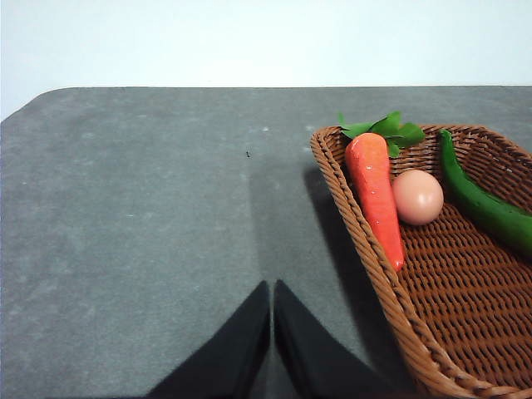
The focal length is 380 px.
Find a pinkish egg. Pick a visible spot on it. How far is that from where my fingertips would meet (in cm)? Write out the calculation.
Where the fingertips would meet: at (275, 290), depth ≈ 12.3 cm
Pinkish egg: at (417, 197), depth ≈ 31.5 cm
Ahead = object depth - fingertip depth = 31.5 - 12.3 = 19.2 cm
Right of the fingertips ≈ 12.0 cm
Down from the fingertips ≈ -3.2 cm
Total distance = sqrt(ahead^2 + right^2 + down^2) = sqrt(19.2^2 + 12.0^2 + (-3.2)^2) = 22.9 cm
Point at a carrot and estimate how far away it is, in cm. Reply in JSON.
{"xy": [376, 195], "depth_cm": 31.1}
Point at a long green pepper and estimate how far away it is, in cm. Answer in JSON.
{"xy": [486, 209], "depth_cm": 32.2}
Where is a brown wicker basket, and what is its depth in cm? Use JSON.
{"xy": [370, 258], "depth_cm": 22.2}
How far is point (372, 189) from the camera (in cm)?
31.5
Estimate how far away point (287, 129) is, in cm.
54.9
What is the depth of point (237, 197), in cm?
39.1
